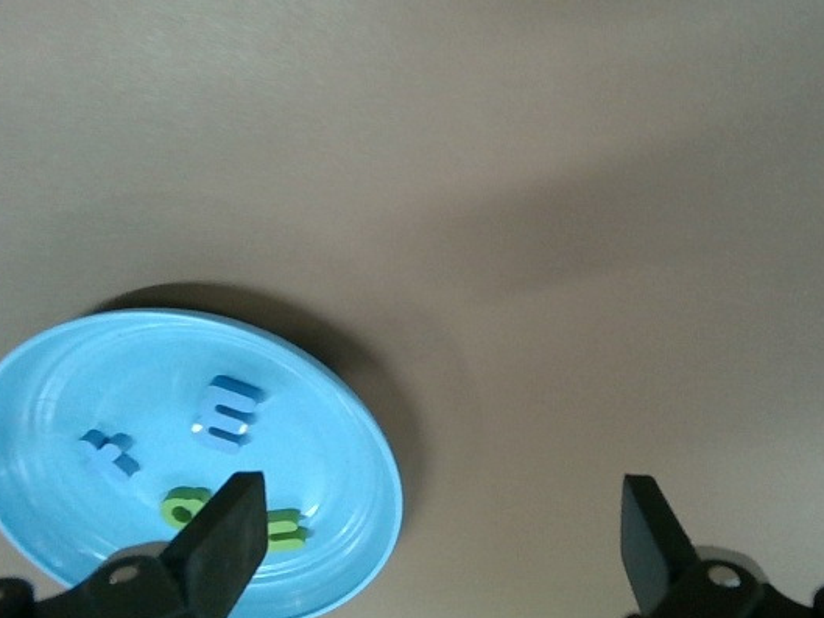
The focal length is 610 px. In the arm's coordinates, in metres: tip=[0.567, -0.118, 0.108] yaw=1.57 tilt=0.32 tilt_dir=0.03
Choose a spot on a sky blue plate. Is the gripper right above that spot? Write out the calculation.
Sky blue plate: pixel (72, 369)
Where the gripper would land: (455, 314)
Error right in the picture ≈ -0.177 m
Error up in the picture ≈ -0.021 m
Picture right, in the arm's axes = (cos(yaw), sin(yaw)) = (cos(1.57), sin(1.57)) = (0.001, 1.000)
Picture up, in the arm's axes = (-sin(yaw), cos(yaw)) = (-1.000, 0.001)
Move = error right · picture right + error up · picture up = -0.177 · (0.001, 1.000) + (-0.021) · (-1.000, 0.001) = (0.021, -0.177) m
Goal = tip + move = (0.567, -0.118) + (0.021, -0.177) = (0.588, -0.295) m
Length of the move = √(0.021² + (-0.177)²) = 0.178 m
Lined up (within 0.02 m)? 0.178 ≥ 0.02, so no
